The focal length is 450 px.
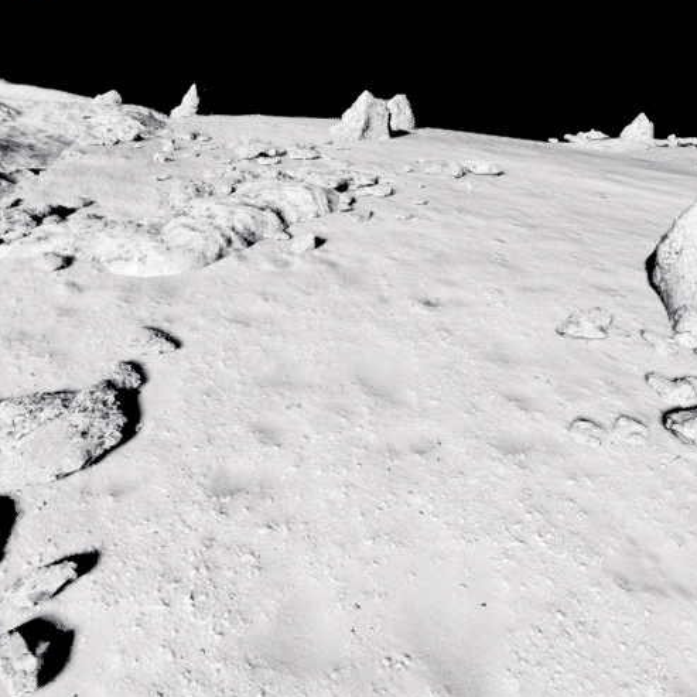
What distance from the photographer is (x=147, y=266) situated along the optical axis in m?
10.9

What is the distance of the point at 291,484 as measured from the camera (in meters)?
6.06

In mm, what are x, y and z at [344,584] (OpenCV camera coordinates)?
(-48, 2711, 4970)

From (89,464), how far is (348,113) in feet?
81.5

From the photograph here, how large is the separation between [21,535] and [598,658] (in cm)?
672

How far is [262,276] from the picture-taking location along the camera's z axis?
11071 mm

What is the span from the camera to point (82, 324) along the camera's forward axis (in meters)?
9.18

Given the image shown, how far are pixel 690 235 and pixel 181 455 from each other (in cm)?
1031

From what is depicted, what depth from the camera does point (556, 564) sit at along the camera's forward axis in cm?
517

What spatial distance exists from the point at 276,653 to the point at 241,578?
922mm

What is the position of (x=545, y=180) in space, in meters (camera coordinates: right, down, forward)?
(8.23, -6.96, 19.56)

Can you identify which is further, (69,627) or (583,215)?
(583,215)

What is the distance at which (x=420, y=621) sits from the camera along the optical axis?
466 cm

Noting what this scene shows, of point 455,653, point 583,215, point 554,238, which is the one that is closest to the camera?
point 455,653

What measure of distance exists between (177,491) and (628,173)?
25004 mm

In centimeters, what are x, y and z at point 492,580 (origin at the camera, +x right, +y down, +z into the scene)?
(167, 269, 501)

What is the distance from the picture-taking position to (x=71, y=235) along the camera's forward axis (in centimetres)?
1262

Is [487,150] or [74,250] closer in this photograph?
[74,250]

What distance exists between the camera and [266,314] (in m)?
9.61

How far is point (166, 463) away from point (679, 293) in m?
10.2

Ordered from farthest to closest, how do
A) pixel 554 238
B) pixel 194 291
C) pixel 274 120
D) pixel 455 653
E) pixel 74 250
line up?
pixel 274 120 > pixel 554 238 > pixel 74 250 > pixel 194 291 > pixel 455 653

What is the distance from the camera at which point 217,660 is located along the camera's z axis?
4.34 meters

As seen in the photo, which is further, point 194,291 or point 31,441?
point 194,291
